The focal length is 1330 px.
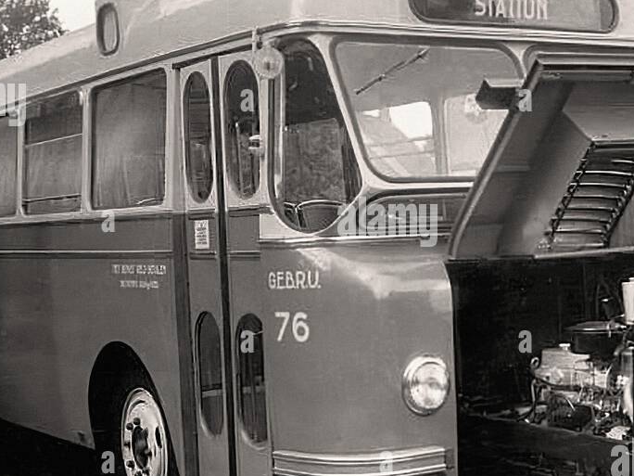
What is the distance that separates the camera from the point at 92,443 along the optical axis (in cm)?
834

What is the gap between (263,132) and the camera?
21.0 ft

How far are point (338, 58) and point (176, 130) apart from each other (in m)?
1.30

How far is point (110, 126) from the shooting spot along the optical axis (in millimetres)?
8140

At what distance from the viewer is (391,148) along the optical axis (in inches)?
251

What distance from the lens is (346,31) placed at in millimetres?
6344

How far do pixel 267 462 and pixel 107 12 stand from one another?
3109 millimetres

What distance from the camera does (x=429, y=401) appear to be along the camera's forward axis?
609cm

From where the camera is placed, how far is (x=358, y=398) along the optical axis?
6047mm

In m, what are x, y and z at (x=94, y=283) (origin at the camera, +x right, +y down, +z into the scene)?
(-1.36, 0.28, 8.22)

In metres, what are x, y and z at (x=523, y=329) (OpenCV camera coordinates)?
(1.04, 0.46, 6.68)

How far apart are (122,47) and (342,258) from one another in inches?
99.6

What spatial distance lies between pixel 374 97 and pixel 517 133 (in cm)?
86

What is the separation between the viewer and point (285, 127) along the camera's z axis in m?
6.35

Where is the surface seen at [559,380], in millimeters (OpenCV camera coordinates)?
(1143, 673, 6201)

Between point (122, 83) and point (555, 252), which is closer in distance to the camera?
point (555, 252)

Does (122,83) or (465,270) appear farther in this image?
(122,83)

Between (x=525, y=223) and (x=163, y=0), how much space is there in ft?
8.77

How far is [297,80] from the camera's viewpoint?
640 centimetres

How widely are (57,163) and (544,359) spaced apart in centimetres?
394

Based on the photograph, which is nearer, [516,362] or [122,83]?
[516,362]
